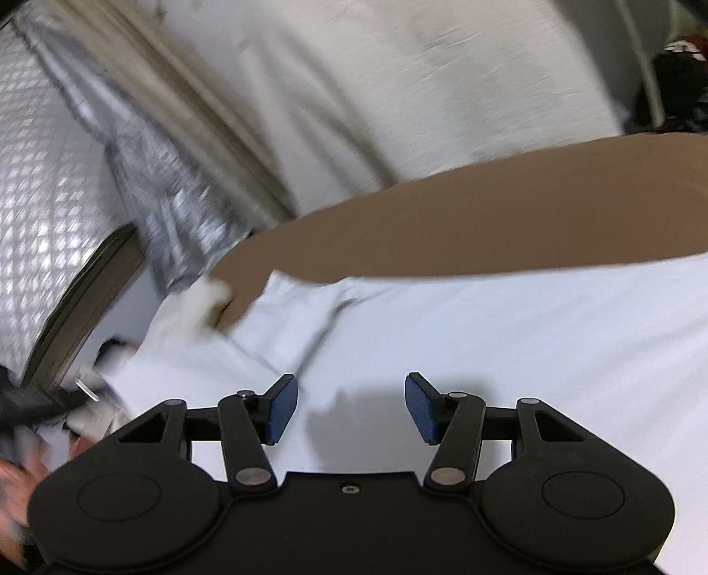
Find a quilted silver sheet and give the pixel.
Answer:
(49, 186)

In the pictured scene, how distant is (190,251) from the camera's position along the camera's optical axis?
1.06 meters

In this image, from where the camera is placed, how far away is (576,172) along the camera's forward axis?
286 millimetres

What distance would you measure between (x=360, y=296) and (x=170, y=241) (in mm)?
951

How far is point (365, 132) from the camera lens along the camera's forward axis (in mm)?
626

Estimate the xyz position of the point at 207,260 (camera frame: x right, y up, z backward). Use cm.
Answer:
(-52.0, 16.6, -110.5)

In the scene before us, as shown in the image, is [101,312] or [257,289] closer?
[257,289]

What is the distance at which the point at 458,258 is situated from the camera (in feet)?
1.05

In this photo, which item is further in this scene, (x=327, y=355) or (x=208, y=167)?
(x=208, y=167)

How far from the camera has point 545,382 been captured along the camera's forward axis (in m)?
0.19

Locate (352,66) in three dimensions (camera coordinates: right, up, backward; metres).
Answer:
(0.002, 0.480, -0.529)

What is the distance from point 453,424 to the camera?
79mm

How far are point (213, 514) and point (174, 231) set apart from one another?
3.910 ft

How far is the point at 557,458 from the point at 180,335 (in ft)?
1.91

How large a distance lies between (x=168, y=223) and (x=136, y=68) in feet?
2.17

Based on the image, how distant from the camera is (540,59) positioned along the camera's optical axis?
0.41 m

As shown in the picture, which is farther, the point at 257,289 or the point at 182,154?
the point at 182,154

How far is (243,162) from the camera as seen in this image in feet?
3.65
